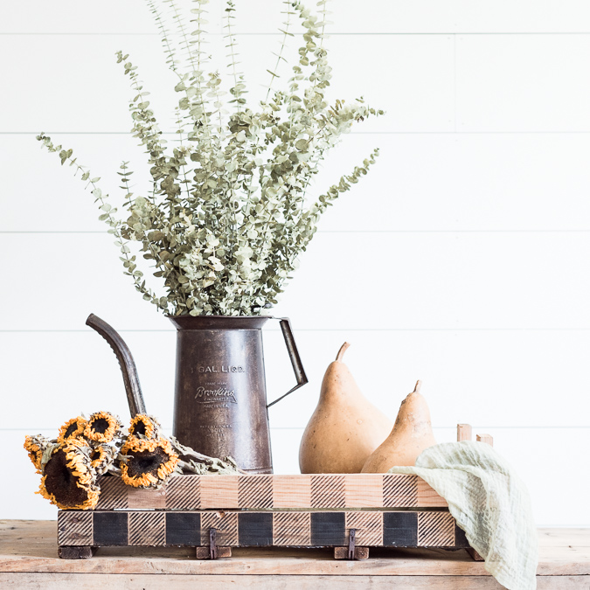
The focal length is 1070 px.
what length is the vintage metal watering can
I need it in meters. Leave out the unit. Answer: 0.36
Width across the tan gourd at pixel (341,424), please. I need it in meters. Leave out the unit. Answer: 0.12
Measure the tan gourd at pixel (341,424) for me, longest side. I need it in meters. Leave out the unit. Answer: 0.20
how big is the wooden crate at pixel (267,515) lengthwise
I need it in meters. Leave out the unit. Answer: 0.55
